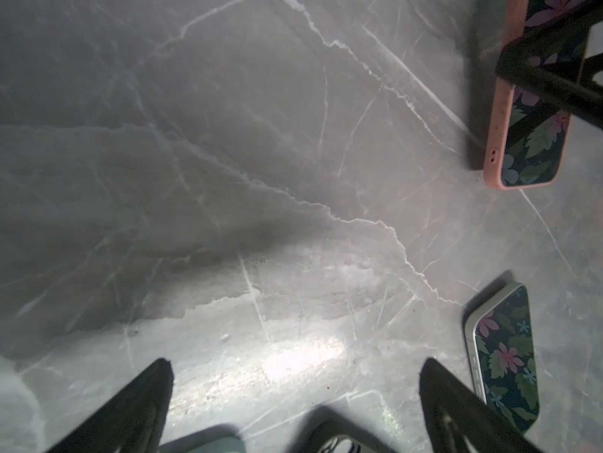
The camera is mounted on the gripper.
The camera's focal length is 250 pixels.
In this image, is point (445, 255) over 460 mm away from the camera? no
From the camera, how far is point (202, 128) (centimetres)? 11.8
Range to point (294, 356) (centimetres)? 14.6
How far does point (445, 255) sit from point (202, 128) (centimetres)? 18.1
